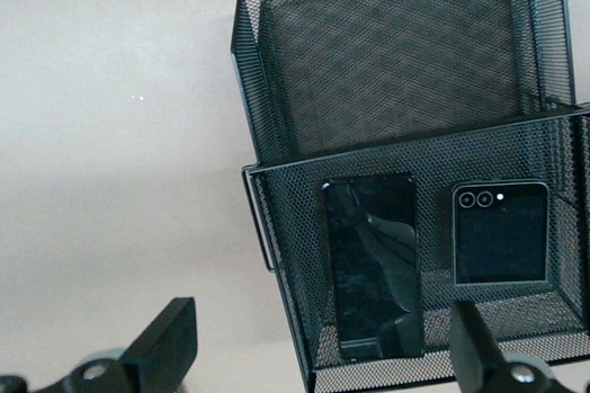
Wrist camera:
- The small squarish black phone seen at (501, 232) width?
A: 2.3 cm
B: 4.8 cm
C: 3.3 cm
D: 7.0 cm
- D
- what depth is the small squarish black phone seen at (501, 232) at
A: 32.8 cm
B: 19.6 cm
- A
- How far off is the long black phone seen at (371, 264) from whoever took this picture?
A: 18.0 cm
B: 9.6 cm
C: 33.8 cm
D: 63.5 cm
- C
